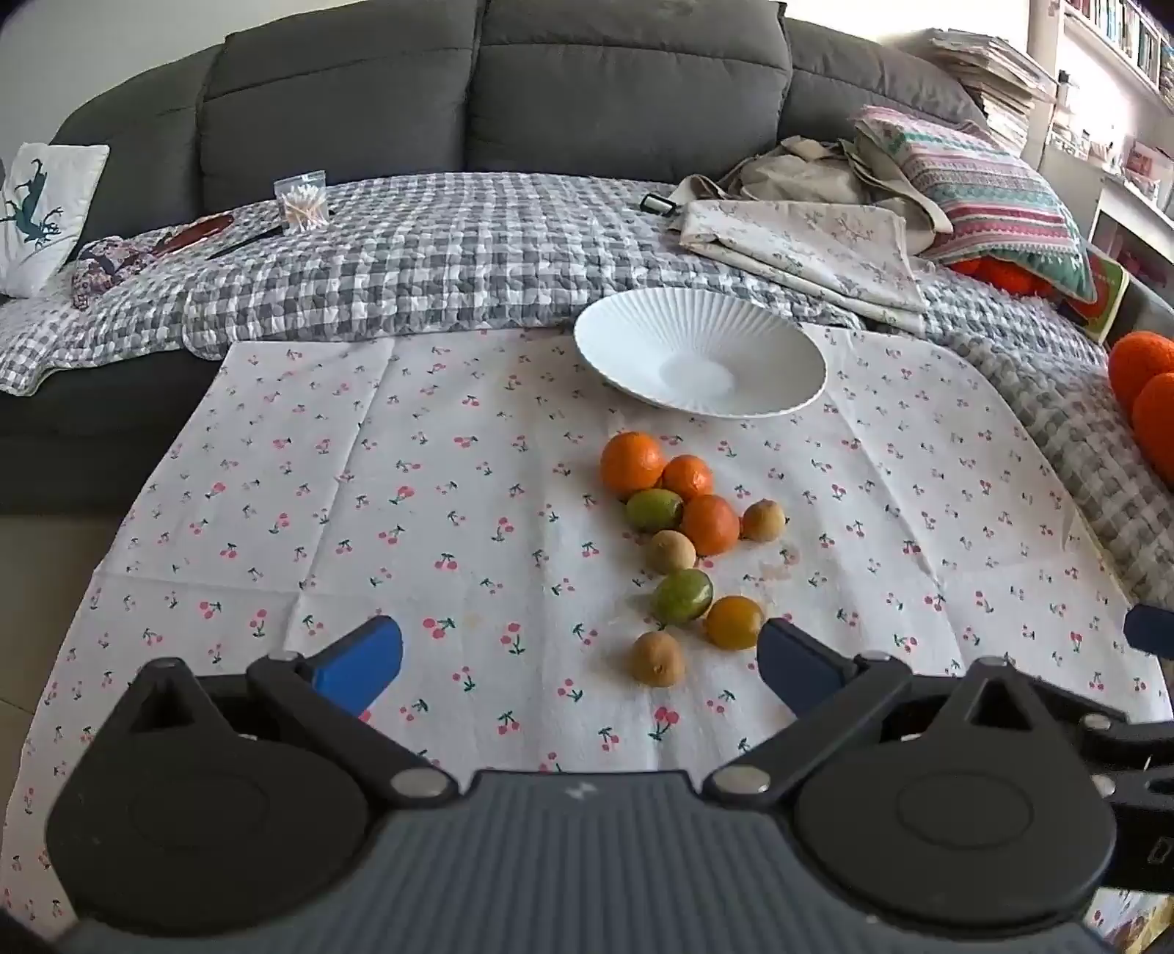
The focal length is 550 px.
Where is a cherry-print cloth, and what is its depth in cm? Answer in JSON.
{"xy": [422, 481], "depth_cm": 36.9}
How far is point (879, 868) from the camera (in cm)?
4.1
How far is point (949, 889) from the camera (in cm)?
3.5
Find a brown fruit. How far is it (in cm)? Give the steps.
Pixel: (654, 660)
Edge pixels: (629, 659), (684, 659)
Size in pixels = 684 - 629 = 55 px
Actual size: about 2.7 cm
Distance = focal length * actual size / size in pixels = 550 * 2.7 / 55 = 27.0 cm
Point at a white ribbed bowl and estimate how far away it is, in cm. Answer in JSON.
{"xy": [687, 349], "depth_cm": 48.9}
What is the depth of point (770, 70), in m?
0.754
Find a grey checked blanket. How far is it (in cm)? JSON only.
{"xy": [446, 249], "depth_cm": 51.5}
